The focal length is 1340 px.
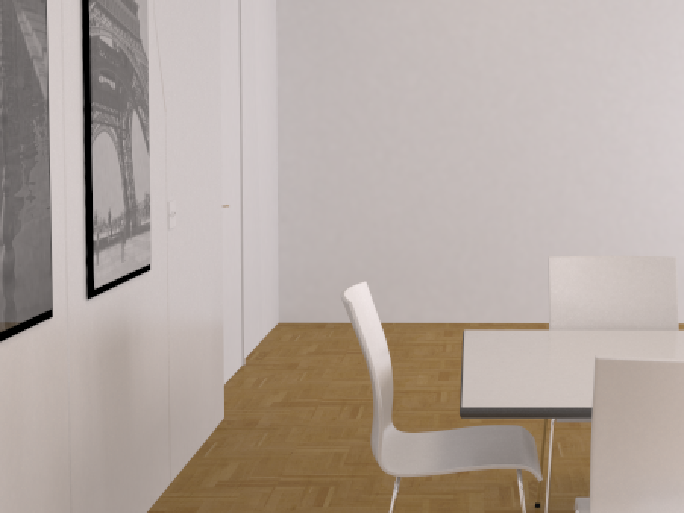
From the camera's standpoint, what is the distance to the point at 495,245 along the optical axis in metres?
9.28

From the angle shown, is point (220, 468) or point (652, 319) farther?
point (220, 468)

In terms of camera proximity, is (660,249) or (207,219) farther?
(660,249)

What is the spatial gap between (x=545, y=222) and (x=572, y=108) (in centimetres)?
81

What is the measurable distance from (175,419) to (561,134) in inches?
178

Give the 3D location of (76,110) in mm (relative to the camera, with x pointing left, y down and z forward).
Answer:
(781, -437, 4111)

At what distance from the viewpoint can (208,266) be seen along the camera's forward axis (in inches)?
241

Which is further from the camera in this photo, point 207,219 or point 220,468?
point 207,219

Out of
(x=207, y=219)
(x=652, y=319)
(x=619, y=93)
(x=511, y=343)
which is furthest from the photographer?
(x=619, y=93)

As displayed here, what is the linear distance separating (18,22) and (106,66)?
821 millimetres

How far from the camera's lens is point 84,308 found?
4.21 meters

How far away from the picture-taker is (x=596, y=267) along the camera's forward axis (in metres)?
4.89

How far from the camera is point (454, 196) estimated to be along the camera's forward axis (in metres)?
9.27

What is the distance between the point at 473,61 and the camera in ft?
30.1

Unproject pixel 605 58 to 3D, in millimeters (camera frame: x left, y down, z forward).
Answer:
(-1808, -1361, 9074)

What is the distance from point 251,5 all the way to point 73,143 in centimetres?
431

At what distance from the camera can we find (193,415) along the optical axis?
584 centimetres

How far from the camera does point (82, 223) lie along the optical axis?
419cm

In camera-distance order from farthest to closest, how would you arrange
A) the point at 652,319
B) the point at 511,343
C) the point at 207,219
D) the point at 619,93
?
the point at 619,93, the point at 207,219, the point at 652,319, the point at 511,343

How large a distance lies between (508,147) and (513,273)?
0.88 meters

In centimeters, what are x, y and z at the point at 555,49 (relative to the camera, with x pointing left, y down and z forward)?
(-146, -142, 910)

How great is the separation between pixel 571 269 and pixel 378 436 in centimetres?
145

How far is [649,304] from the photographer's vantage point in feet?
15.9
